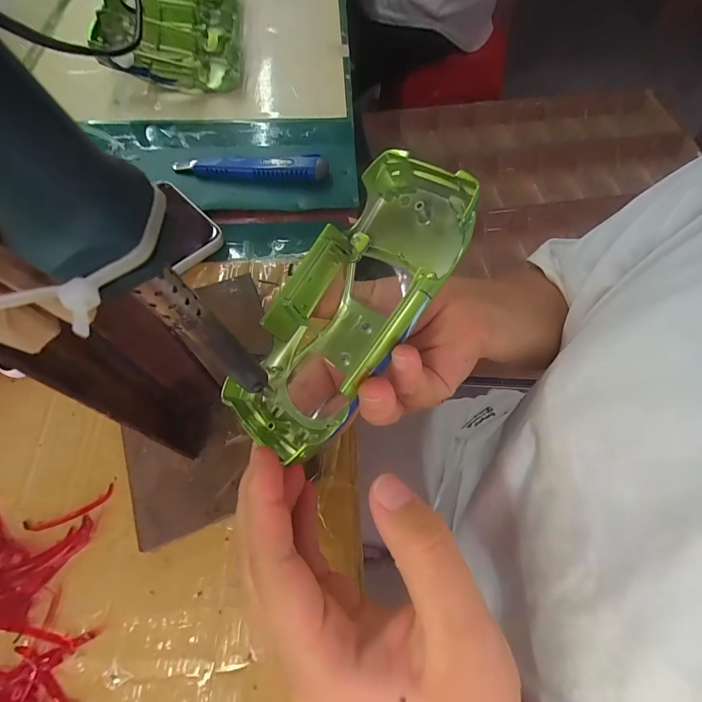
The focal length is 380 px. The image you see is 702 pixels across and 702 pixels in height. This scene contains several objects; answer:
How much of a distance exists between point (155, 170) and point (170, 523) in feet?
0.962

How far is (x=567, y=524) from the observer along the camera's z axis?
0.597 ft

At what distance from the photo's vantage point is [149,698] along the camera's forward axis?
17.9 centimetres

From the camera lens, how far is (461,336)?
7.66 inches

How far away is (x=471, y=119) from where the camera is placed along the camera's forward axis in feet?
2.570

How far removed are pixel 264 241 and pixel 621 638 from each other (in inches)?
11.91

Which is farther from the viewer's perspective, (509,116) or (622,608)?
(509,116)

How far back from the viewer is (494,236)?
692 millimetres

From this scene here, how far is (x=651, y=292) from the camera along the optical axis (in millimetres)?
199

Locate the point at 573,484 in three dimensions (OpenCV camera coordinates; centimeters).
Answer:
(10.7, 6.4, 18.5)

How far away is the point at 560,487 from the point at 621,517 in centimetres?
3.0

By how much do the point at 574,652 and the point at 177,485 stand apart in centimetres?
20.4

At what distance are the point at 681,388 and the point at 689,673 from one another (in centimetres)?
10.3

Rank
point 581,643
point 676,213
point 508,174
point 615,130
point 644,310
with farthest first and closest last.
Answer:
point 615,130
point 508,174
point 676,213
point 644,310
point 581,643

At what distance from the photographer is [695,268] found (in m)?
0.185

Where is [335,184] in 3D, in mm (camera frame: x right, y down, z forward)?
(-14, -143, 329)

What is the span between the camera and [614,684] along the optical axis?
0.145 metres

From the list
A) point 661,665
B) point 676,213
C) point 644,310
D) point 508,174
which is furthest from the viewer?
point 508,174

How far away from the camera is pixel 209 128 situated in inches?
13.76

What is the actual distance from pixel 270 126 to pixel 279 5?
16.65 inches

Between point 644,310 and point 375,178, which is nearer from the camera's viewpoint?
point 375,178

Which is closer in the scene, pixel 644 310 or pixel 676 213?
pixel 644 310

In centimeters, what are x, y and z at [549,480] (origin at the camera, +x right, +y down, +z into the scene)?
(10.2, 6.7, 19.7)
